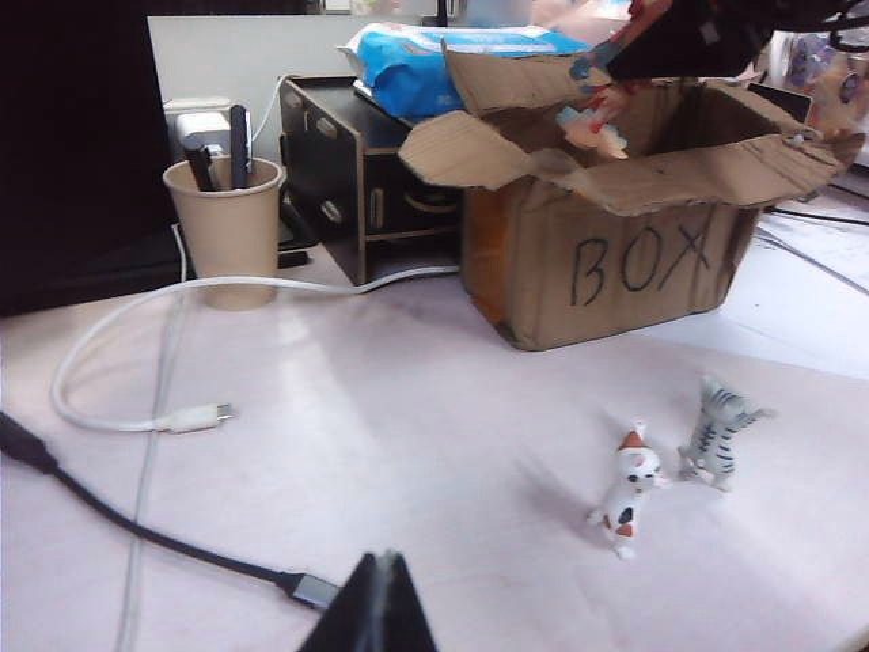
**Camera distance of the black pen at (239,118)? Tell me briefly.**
Somewhere near 43.5cm.

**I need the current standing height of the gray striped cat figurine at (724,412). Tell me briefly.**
I'd say 4.8cm.

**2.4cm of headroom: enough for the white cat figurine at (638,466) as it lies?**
No

